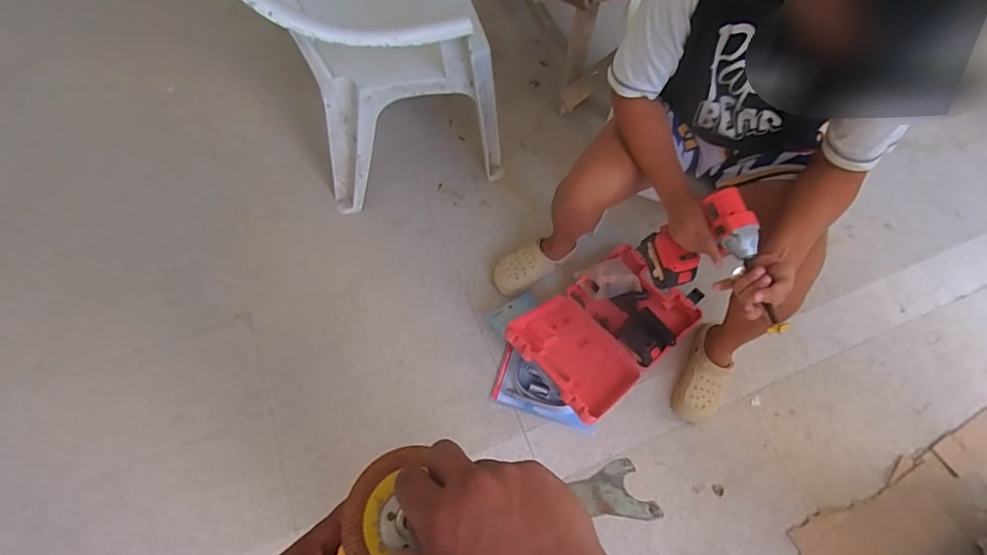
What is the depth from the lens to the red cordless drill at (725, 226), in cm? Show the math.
Opposite edges: (653, 280), (753, 211)
Actual size parallel to the image plane ≈ 22.8 cm
Size in the image = √((753 - 653)² + (280 - 211)²) = 121 px
Focal length ≈ 480 px
Distance = focal length · actual size / size in the image = 480 · 22.8 / 121 = 90.4 cm
